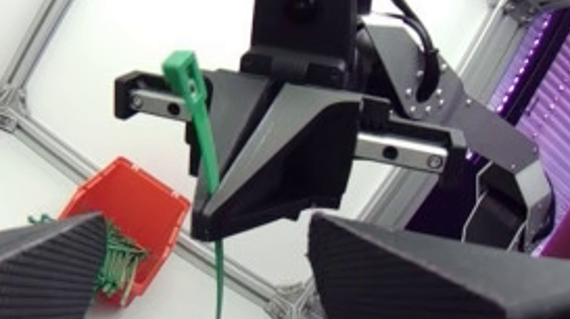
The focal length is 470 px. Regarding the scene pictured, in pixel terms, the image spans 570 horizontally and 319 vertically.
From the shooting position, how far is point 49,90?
0.835 metres

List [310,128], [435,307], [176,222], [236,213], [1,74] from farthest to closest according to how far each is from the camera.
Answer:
[1,74], [176,222], [310,128], [236,213], [435,307]

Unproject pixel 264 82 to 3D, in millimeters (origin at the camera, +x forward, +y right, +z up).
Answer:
(186, -8, 31)

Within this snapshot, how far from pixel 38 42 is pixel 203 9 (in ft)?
1.064

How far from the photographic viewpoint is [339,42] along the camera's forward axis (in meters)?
0.207

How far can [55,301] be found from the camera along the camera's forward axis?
0.078 m

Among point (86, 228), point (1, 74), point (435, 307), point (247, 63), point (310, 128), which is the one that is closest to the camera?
point (435, 307)

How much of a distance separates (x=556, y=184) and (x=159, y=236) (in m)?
2.758

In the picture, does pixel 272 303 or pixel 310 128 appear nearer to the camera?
pixel 310 128

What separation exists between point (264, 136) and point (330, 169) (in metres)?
0.043

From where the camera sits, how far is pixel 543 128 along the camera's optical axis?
2.622 metres

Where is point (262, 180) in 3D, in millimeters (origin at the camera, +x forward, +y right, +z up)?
(150, -7, -7)

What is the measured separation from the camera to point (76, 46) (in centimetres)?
82.0

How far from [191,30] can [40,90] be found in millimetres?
328

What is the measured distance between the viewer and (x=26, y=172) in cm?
73.4

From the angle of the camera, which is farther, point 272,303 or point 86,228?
point 272,303

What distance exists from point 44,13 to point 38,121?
0.723 ft

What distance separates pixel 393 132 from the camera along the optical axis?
0.671 feet

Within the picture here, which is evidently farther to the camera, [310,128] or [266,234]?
[266,234]

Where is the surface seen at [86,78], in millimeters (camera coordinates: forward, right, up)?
(833, -375, 151)

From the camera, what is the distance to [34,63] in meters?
0.811

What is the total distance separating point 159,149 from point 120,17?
260mm

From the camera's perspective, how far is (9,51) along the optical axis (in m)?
0.762
